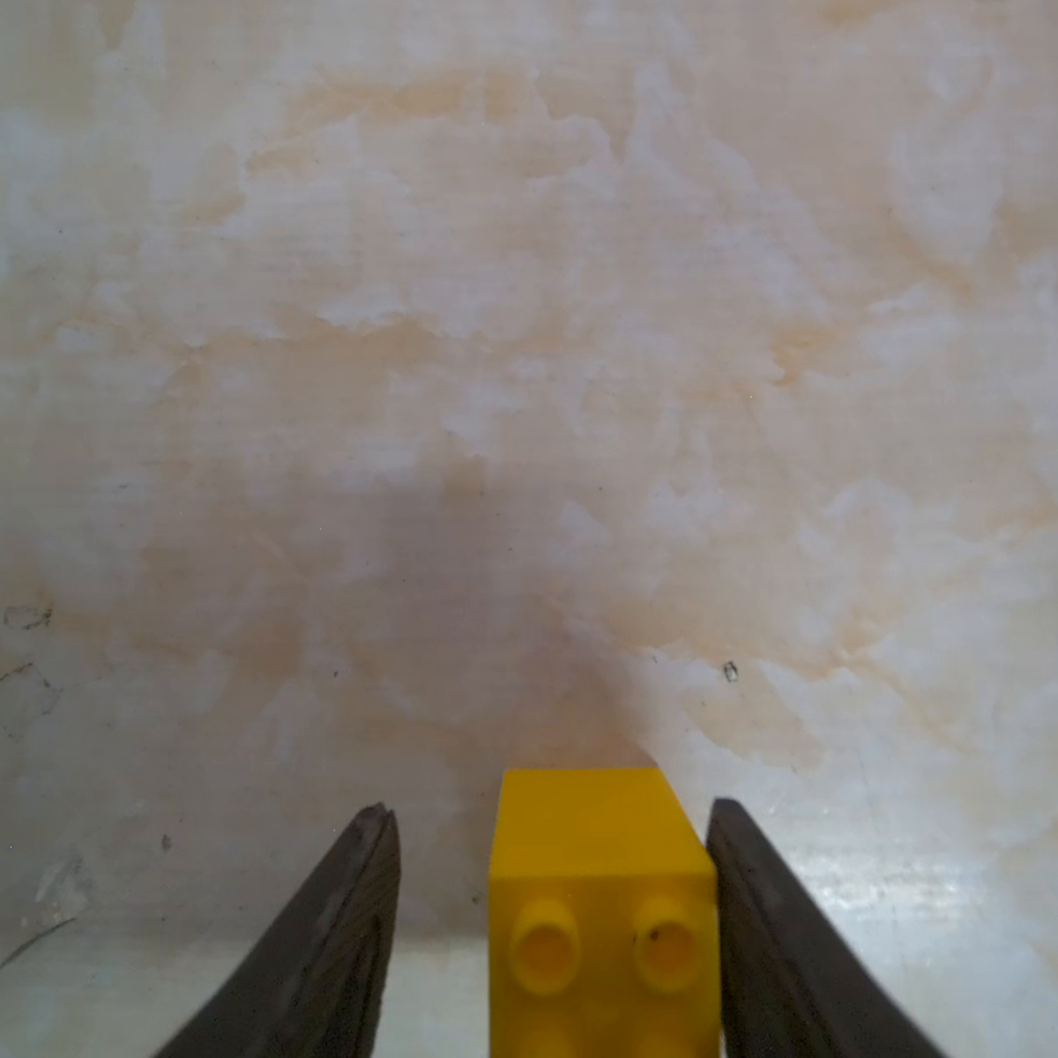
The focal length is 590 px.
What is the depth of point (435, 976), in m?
0.116
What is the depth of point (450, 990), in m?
0.116
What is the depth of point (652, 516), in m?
0.122
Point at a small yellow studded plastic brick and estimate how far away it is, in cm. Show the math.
Location: (600, 853)
Opposite edges: (489, 912), (715, 912)
Size in pixels = 715 − 489 = 226 px
Real size ≈ 2.9 cm
Distance from the camera = focal length × real size ÷ size in pixels = 590 × 2.9 ÷ 226 = 7.6 cm
